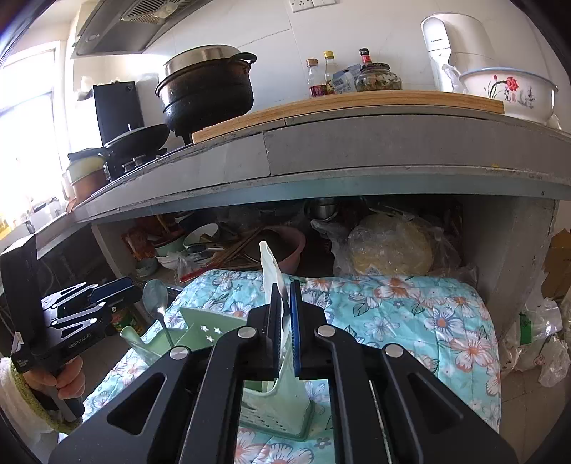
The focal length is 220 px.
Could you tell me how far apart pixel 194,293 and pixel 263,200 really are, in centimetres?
Between pixel 194,293 and pixel 263,200, the distance is 25.2 cm.

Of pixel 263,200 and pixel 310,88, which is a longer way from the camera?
Given pixel 263,200 and pixel 310,88, the farther one from the lens is pixel 310,88.

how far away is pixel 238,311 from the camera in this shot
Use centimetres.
In camera coordinates, pixel 238,311 has a depth of 35.6 cm.

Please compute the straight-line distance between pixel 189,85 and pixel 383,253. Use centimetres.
The real-world distance between pixel 189,85 and pixel 383,253 is approximately 58.8 cm.

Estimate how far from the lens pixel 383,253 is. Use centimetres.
The camera sees pixel 383,253 at a depth of 41.4 cm.

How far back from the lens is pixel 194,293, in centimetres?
From where the picture was taken, pixel 194,293 is about 42.7 cm away.

